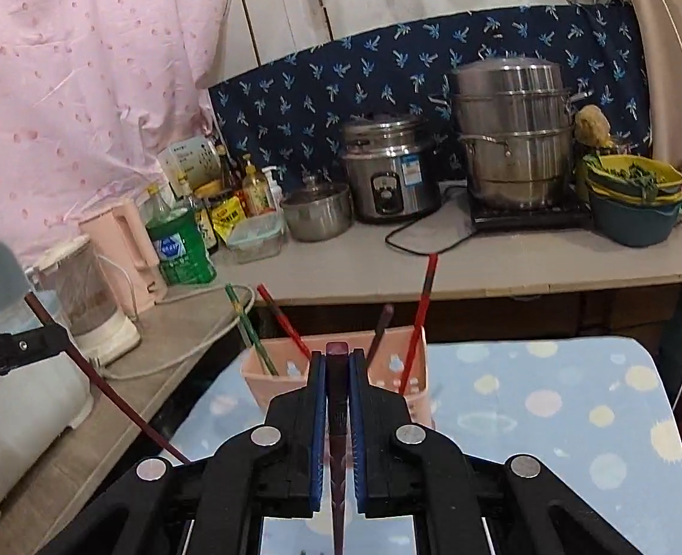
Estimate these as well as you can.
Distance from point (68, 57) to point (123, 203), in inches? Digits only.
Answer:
18.8
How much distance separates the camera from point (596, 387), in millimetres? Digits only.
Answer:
378
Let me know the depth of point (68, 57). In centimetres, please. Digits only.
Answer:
62.1
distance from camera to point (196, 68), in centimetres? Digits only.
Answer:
103.2
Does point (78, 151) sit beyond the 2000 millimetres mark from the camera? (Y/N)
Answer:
N
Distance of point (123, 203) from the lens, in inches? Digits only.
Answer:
25.4
